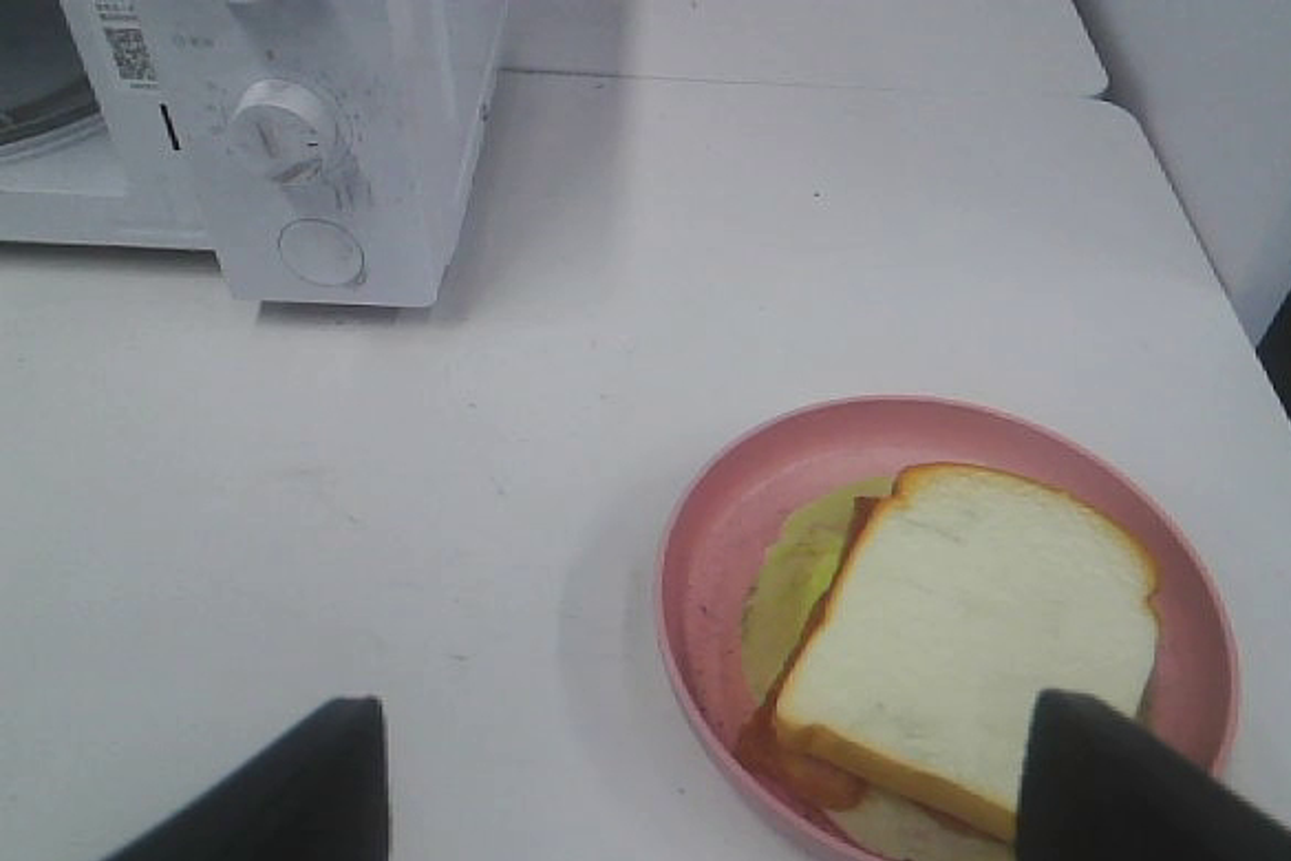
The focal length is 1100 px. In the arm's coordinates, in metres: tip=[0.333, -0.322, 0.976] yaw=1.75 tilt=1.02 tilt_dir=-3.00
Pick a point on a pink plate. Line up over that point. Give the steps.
Pink plate: at (817, 451)
Spot straight below the gripper: below the picture
Error right in the picture ≈ 0.070 m
Error up in the picture ≈ 0.244 m
Picture right, in the arm's axes = (cos(yaw), sin(yaw)) = (cos(1.75), sin(1.75)) = (-0.178, 0.984)
Picture up, in the arm's axes = (-sin(yaw), cos(yaw)) = (-0.984, -0.178)
Move = error right × picture right + error up × picture up = 0.070 × (-0.178, 0.984) + 0.244 × (-0.984, -0.178) = (-0.253, 0.025) m
New position = tip + move = (0.333, -0.322) + (-0.253, 0.025) = (0.080, -0.297) m
Distance to move = √((-0.253)² + 0.025²) = 0.254 m
Already lined up (within 0.02 m)? 0.254 ≥ 0.02, so no
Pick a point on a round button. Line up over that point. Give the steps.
Round button: at (321, 252)
Spot straight below the gripper: below the picture
Error right in the picture ≈ -0.148 m
Error up in the picture ≈ 0.330 m
Picture right, in the arm's axes = (cos(yaw), sin(yaw)) = (cos(1.75), sin(1.75)) = (-0.178, 0.984)
Picture up, in the arm's axes = (-sin(yaw), cos(yaw)) = (-0.984, -0.178)
Move = error right × picture right + error up × picture up = -0.148 × (-0.178, 0.984) + 0.330 × (-0.984, -0.178) = (-0.298, -0.204) m
New position = tip + move = (0.333, -0.322) + (-0.298, -0.204) = (0.035, -0.526) m
Distance to move = √((-0.298)² + (-0.204)²) = 0.361 m
Already lined up (within 0.02 m)? 0.361 ≥ 0.02, so no
